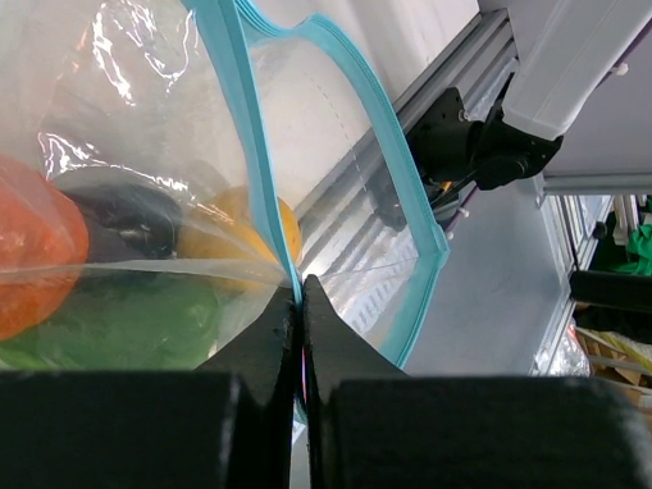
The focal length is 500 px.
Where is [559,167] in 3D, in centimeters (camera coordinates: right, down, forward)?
(37.6, -12.6, 81.6)

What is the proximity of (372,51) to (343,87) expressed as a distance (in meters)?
0.06

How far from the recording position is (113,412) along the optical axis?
1.30 inches

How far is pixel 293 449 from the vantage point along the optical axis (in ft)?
0.31

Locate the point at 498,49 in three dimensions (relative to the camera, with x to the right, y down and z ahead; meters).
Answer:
(0.238, -0.269, 0.687)

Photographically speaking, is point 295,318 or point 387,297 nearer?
point 295,318

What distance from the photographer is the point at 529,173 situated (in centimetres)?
46.6

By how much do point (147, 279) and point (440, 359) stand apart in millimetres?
411

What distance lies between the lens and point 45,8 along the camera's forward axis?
26.4 centimetres

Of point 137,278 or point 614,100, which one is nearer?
point 137,278

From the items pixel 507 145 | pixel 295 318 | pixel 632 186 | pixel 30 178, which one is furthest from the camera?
pixel 632 186

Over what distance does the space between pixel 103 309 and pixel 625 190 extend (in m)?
0.77

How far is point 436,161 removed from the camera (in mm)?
521

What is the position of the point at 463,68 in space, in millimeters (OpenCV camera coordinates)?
(168, -217, 613)

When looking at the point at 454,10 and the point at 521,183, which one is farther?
the point at 521,183

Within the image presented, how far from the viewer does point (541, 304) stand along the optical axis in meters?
0.84

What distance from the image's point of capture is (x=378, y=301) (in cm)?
49.8

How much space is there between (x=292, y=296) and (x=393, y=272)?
0.39 metres

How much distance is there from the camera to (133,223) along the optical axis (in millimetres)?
296

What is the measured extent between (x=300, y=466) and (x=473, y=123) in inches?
18.16

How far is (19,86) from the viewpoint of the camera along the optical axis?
0.26m

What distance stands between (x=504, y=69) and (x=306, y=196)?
1.419ft

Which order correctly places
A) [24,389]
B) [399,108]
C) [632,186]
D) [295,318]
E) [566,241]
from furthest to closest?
1. [566,241]
2. [632,186]
3. [399,108]
4. [295,318]
5. [24,389]
